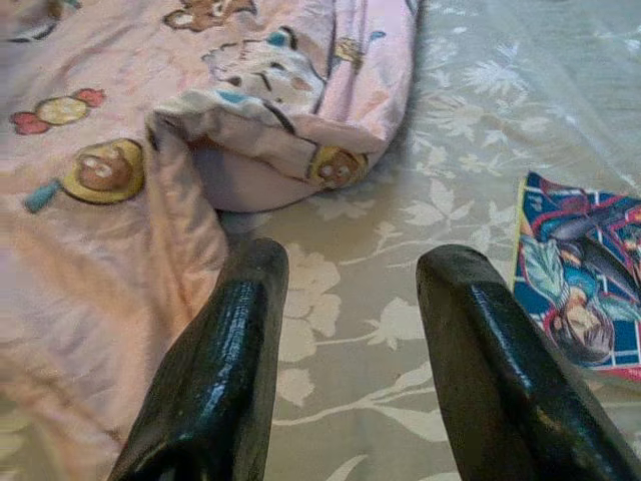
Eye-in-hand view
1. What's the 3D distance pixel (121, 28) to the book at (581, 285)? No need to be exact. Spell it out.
Seventy-six centimetres.
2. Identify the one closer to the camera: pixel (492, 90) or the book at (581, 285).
The book at (581, 285).
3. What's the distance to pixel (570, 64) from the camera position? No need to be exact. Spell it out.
Fifty-seven centimetres.
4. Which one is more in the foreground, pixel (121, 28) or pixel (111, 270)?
Pixel (111, 270).
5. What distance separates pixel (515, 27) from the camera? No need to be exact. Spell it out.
Sixty-five centimetres.
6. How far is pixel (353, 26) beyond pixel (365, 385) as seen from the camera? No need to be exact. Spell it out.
Thirty-one centimetres.
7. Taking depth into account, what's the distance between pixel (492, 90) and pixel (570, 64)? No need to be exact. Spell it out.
Fourteen centimetres.
